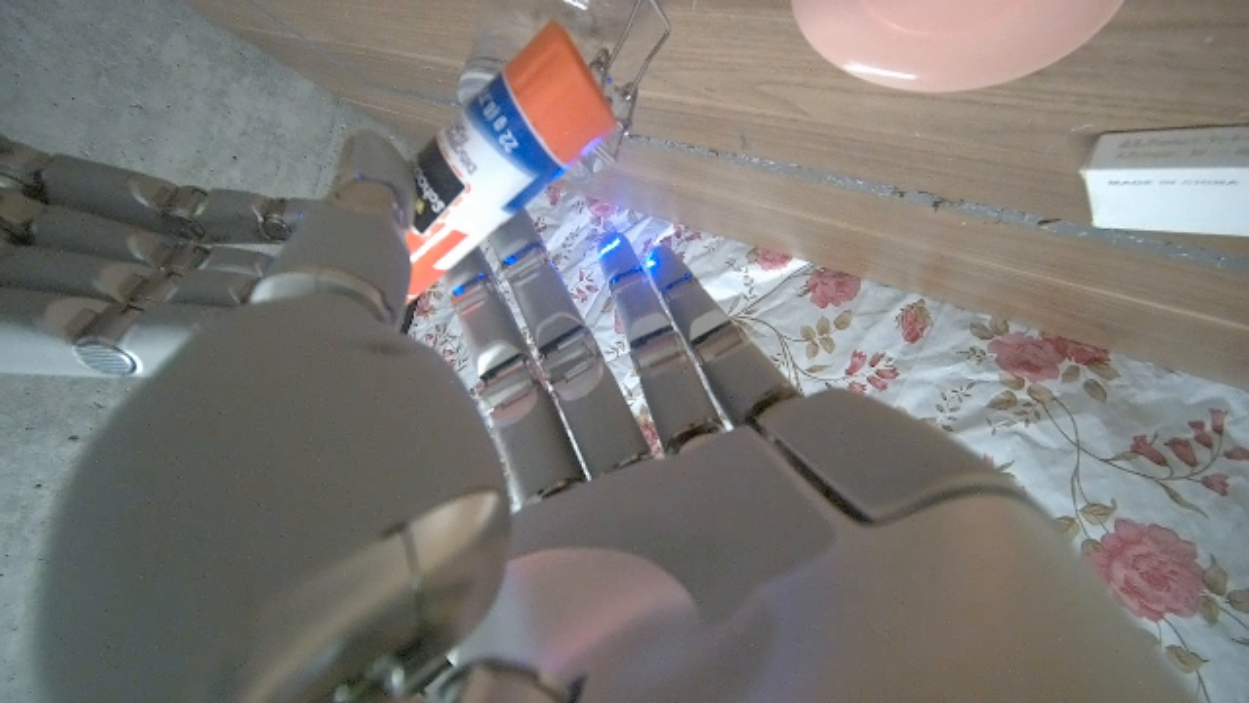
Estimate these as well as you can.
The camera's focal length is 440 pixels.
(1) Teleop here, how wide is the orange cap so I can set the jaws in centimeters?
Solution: About 1.7 cm, judging by the image.
